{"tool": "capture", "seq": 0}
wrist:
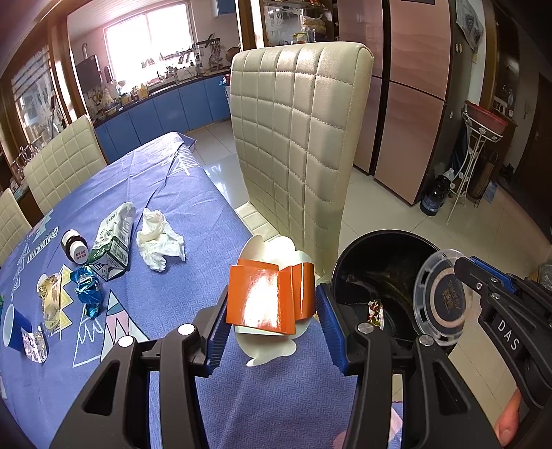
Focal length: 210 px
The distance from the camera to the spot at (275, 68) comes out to 12.2 inches.
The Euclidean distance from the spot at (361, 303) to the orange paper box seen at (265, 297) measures 16.9 inches.
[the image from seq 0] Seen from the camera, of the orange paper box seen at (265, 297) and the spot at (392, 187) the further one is the spot at (392, 187).
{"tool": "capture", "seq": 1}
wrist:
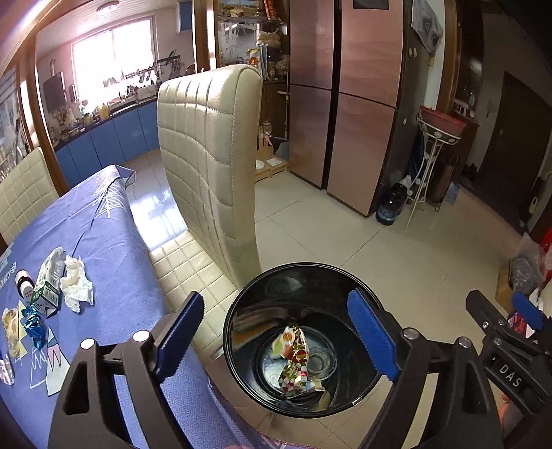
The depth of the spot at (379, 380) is 27.2 inches.
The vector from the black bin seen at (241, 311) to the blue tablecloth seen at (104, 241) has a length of 9.9 inches.
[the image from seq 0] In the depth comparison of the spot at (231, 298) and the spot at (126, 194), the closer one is the spot at (231, 298).
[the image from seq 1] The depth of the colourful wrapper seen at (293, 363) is 14.6 inches.
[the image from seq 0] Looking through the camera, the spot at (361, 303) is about 17.7 inches away.
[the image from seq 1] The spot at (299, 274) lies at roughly 12.8 inches from the camera.
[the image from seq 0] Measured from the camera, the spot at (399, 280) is 14.3 inches away.
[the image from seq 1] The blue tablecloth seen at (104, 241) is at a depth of 10.2 inches.
